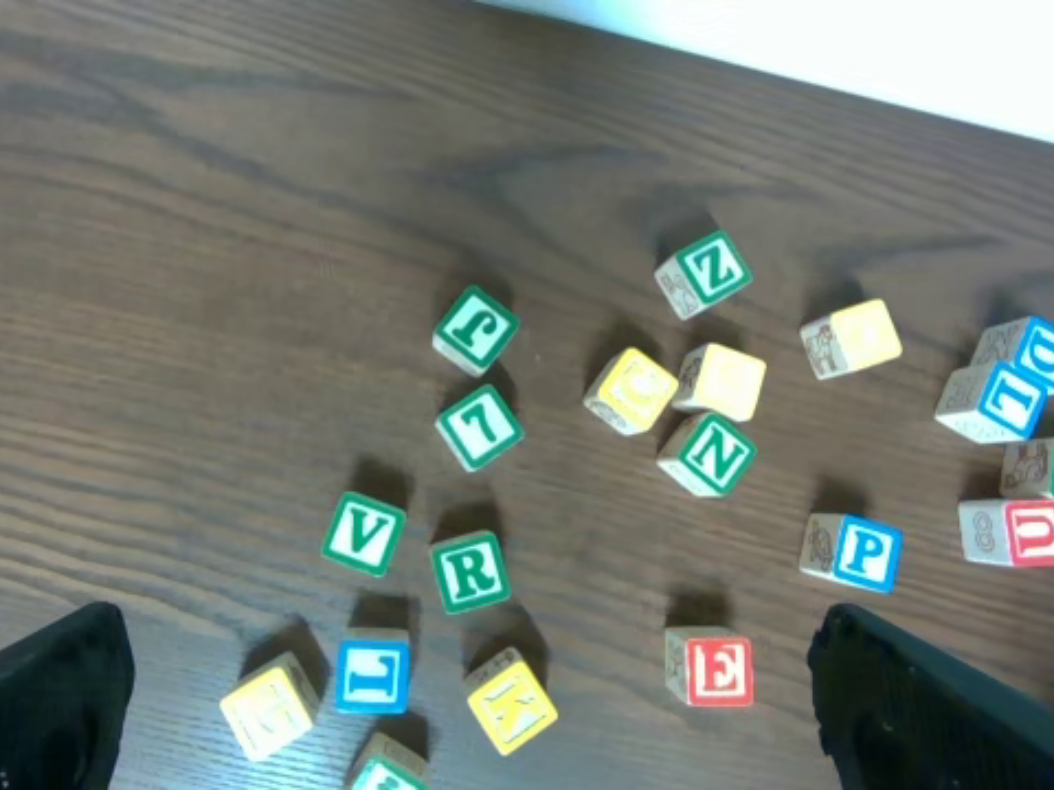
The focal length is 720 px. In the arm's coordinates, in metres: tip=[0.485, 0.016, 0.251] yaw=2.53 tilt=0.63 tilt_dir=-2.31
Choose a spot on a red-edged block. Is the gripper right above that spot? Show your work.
Red-edged block: at (705, 650)
Where the gripper would land: (410, 551)
Offset right in the image ≈ 0.134 m
Offset up in the image ≈ -0.041 m
Image right, in the arm's axes = (cos(yaw), sin(yaw)) = (cos(2.53), sin(2.53)) = (-0.819, 0.574)
Image up, in the arm's axes = (-sin(yaw), cos(yaw)) = (-0.574, -0.819)
Move = offset right · image right + offset up · image up = 0.134 · (-0.819, 0.574) + (-0.041) · (-0.574, -0.819) = (-0.086, 0.110) m
Target = tip + move = (0.485, 0.016) + (-0.086, 0.110) = (0.399, 0.126) m
Distance to move = √((-0.086)² + 0.110²) = 0.140 m
Lined up (within 0.02 m)? 0.140 ≥ 0.02, so no
